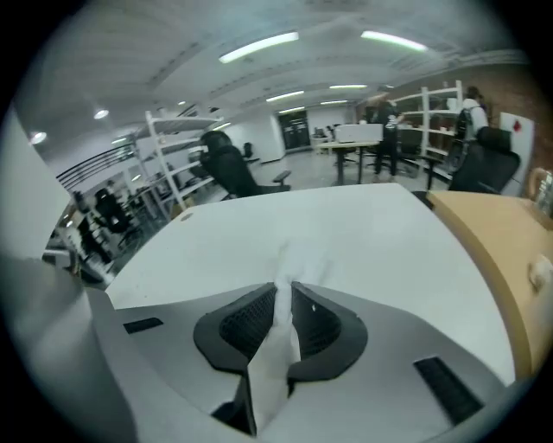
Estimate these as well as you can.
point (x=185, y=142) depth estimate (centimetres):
166.8
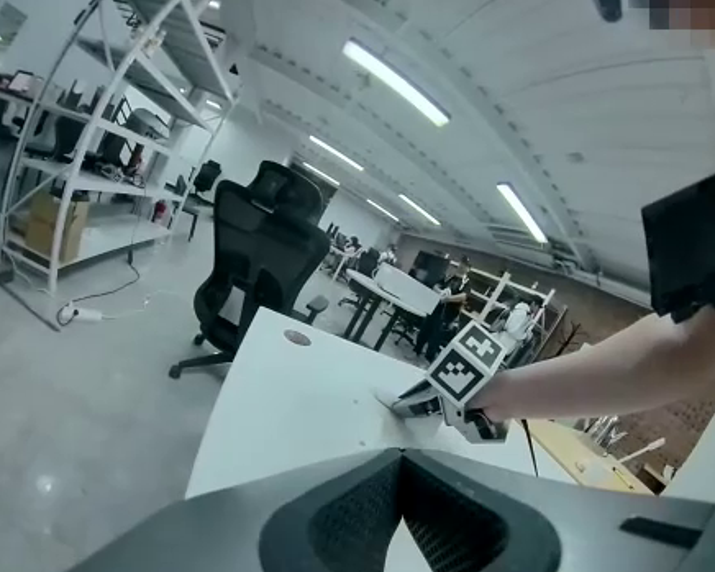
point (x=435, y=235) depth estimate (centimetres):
571.9
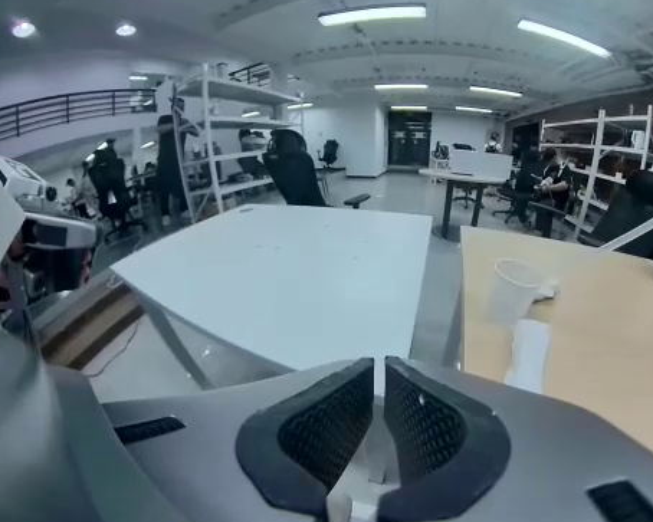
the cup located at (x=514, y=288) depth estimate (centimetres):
20.4
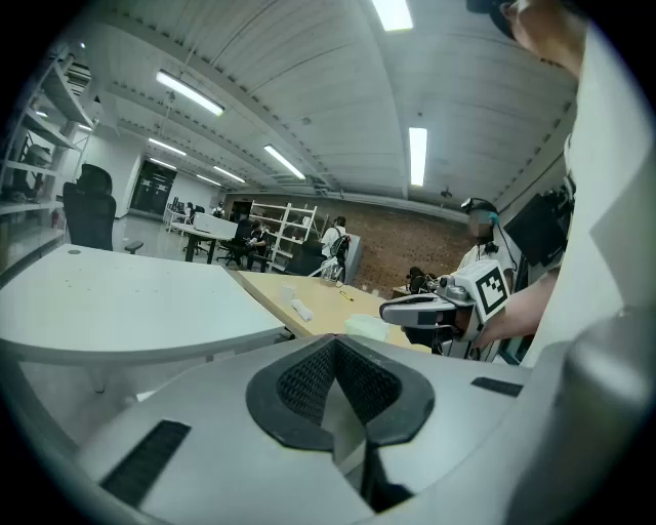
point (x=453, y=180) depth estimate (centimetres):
217.8
